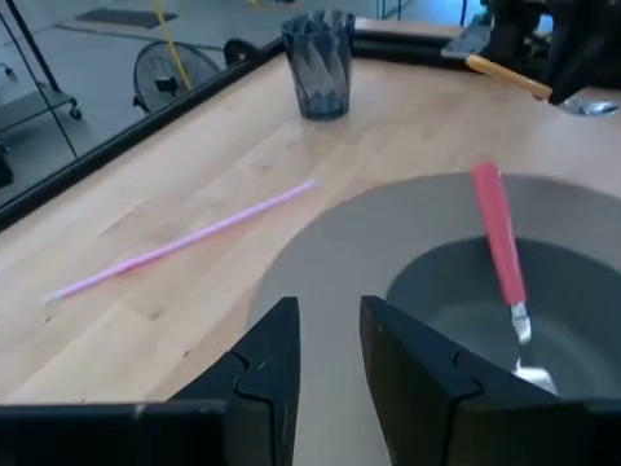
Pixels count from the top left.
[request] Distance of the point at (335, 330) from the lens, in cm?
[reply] 31.2 cm.
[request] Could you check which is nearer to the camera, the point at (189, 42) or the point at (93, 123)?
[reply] The point at (93, 123).
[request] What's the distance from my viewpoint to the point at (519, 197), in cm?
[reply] 40.1 cm.
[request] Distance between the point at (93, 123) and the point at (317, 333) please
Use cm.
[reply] 294.5 cm.
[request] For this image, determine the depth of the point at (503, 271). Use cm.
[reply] 27.0 cm.
